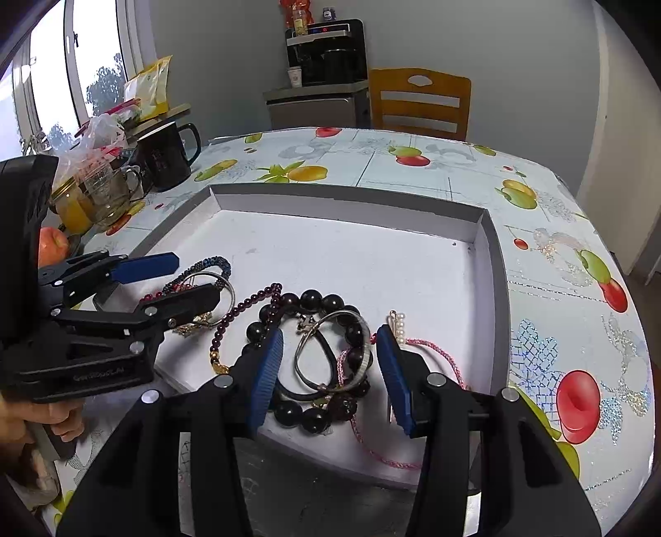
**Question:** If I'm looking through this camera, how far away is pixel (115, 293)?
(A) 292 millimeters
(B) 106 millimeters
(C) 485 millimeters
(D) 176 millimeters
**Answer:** D

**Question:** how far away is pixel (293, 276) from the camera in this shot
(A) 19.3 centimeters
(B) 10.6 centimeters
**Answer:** A

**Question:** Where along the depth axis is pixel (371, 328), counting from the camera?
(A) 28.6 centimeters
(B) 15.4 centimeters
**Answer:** B

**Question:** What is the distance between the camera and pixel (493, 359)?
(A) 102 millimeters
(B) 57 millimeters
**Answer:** A

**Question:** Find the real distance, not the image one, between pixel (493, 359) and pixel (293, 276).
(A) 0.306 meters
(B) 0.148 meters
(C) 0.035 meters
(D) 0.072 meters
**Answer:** B

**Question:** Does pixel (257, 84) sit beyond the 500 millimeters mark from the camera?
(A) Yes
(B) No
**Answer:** A

